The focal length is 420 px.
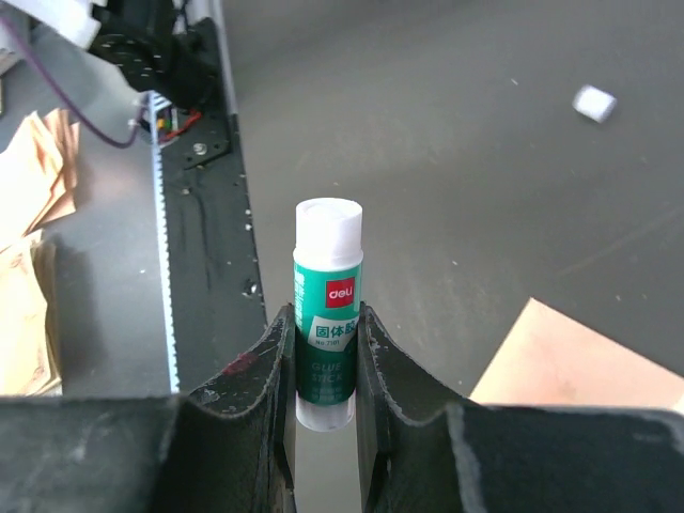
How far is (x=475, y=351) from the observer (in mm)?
338

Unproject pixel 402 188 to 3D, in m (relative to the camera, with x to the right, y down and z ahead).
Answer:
(0.056, -0.067, 0.391)

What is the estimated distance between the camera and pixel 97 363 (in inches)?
19.35

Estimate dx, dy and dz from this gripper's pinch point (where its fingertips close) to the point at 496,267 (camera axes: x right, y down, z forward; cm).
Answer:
(13.1, -1.4, 19.5)

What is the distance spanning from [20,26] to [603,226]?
0.879 metres

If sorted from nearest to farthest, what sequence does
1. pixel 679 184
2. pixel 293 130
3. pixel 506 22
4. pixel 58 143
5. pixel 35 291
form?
pixel 679 184 → pixel 506 22 → pixel 293 130 → pixel 35 291 → pixel 58 143

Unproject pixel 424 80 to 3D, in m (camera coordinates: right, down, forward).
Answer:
(0.080, -0.173, 0.403)

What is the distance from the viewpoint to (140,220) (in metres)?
0.511

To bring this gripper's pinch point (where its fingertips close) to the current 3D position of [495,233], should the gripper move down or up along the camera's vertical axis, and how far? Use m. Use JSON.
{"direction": "up", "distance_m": 0.042}

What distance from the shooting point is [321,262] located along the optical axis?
0.109 metres

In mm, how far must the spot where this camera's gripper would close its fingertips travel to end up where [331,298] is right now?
37

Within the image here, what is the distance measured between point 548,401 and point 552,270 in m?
0.099

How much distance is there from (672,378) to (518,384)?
99 millimetres

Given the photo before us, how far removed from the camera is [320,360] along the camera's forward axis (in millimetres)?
123

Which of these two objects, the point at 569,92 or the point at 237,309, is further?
the point at 237,309

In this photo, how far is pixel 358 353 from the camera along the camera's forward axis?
0.410ft

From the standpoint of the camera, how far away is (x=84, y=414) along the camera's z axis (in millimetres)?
33

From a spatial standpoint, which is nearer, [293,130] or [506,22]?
[506,22]

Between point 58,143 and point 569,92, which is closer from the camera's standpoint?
point 569,92

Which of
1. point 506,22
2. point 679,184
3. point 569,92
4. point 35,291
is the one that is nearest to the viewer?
point 679,184

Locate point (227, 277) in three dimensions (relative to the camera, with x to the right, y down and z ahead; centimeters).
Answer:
(-12.2, 1.8, 44.5)

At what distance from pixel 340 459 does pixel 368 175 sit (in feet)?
0.855

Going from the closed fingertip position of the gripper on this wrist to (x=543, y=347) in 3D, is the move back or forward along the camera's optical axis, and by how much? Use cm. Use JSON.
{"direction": "forward", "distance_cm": 16.9}

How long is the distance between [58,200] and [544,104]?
0.602 meters

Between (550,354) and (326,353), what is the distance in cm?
25.7

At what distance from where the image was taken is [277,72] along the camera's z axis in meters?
0.477

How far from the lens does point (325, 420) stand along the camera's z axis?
132 mm
